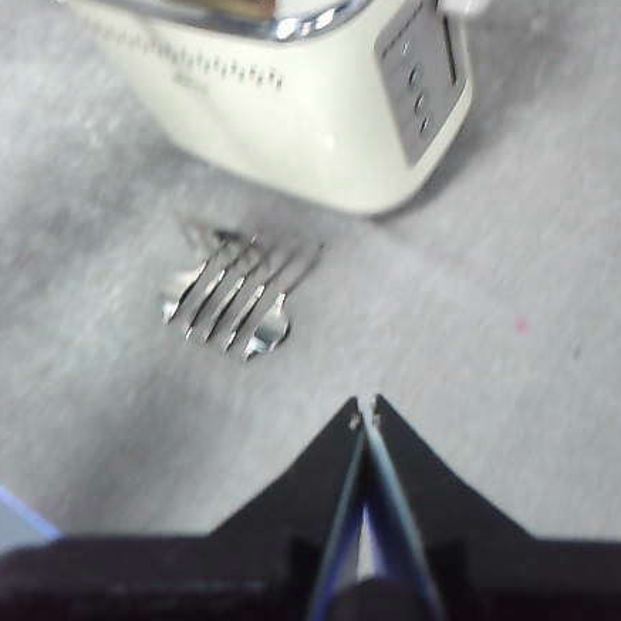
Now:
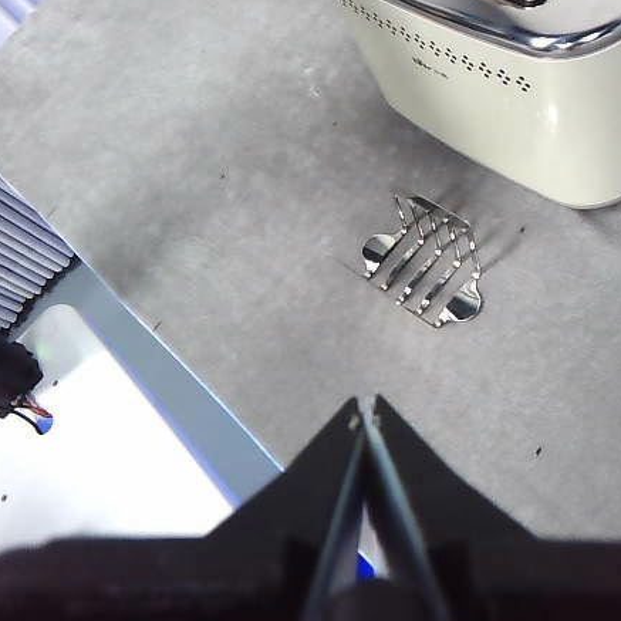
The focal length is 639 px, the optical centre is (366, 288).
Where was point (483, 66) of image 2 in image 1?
[235, 68]
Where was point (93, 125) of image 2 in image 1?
out of view
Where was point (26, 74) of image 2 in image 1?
out of view
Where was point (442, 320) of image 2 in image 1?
[250, 351]
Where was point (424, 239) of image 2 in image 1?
[224, 271]
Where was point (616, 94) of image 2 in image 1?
[365, 83]
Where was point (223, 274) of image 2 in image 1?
[1, 347]
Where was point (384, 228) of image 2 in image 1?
[181, 267]
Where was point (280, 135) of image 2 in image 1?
[61, 191]
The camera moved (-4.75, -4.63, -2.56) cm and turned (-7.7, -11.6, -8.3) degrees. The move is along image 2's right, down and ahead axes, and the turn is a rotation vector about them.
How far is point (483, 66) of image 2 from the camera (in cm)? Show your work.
Match in image 1: (235, 68)
Lens distortion: small
Without the rotation = (235, 68) rotated by (7.7, 11.6, 8.3) degrees = (403, -37)
Parallax in y = -37 - 66 = -103 px
Pixels from centre = -37 - 288 = -325 px
Depth = (focal length * move down - pixels from centre * move ahead) / parallax = (639 * (-4.63) - (-325) * (-2.56)) / (-103) = (-2958.57 - 832) / (-103) = -3790.57 / (-103) = 36.8 cm
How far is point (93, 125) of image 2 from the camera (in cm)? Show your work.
Match in image 1: out of view, so can't triangulate
Depth by eye ~ 71.6 cm
